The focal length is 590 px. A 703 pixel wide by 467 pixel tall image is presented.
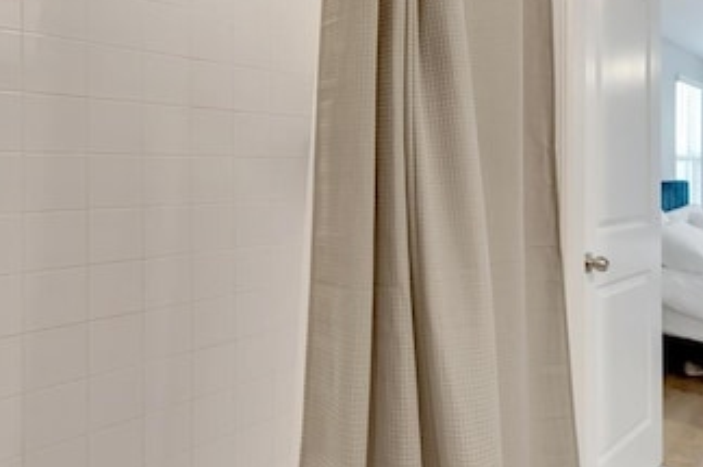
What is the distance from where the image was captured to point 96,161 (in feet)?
5.11

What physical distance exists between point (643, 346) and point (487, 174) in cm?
146

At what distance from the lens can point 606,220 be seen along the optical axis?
196 cm

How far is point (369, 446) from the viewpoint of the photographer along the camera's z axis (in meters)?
1.03

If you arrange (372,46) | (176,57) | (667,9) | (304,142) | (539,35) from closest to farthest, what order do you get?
(372,46) < (539,35) < (176,57) < (304,142) < (667,9)

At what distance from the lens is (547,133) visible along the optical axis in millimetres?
1401

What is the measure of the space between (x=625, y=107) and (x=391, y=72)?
141 centimetres

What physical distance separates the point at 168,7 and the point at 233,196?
0.59 metres

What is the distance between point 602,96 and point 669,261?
2.17 m

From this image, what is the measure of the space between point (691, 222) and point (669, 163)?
0.86 metres

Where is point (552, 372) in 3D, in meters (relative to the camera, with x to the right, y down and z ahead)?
(0.47, 0.32, 1.41)

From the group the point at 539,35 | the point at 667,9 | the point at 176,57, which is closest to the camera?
the point at 539,35

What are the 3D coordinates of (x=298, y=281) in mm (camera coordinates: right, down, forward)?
(-179, 153, 2078)

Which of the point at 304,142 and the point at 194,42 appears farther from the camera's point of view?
the point at 304,142

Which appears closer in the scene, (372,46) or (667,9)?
(372,46)

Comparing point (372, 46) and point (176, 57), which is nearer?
point (372, 46)

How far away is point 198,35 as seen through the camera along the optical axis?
5.66 feet

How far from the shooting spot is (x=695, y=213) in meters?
4.55

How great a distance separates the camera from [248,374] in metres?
1.97

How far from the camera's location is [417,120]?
1.00 meters

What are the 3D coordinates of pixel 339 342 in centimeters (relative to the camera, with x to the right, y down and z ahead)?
(-2, 17, 97)

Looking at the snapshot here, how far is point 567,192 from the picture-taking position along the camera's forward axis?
1600 millimetres

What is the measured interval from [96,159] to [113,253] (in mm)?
253
